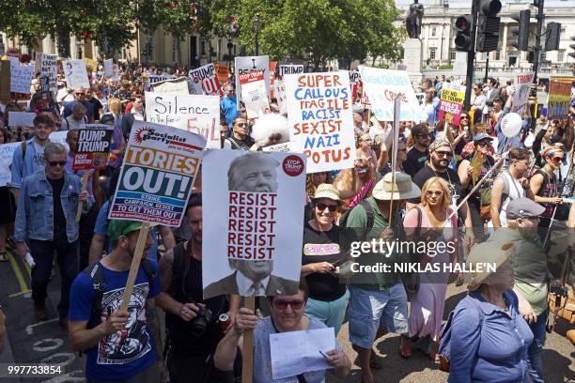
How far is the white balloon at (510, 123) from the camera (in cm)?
746.1
